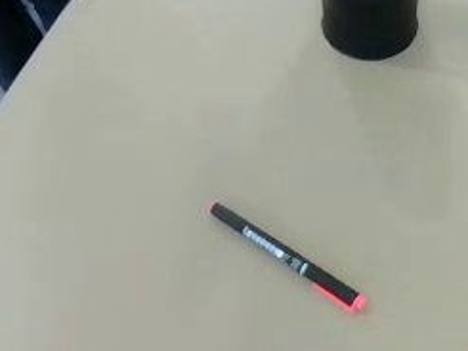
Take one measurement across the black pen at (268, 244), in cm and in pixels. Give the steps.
True size: about 13.6 cm
Edge pixels: (211, 206), (363, 308)
Size in the image = sqrt((363 - 211)^2 + (308 - 206)^2) = 183 px
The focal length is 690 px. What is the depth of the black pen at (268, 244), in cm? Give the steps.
Distance from the camera = focal length * true size / size in the image = 690 * 13.6 / 183 = 51.3 cm
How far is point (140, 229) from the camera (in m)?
0.523
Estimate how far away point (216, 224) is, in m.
0.517
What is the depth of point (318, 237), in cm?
50.3
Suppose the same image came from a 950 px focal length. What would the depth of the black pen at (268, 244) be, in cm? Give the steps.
Distance from the camera = focal length * true size / size in the image = 950 * 13.6 / 183 = 70.6 cm
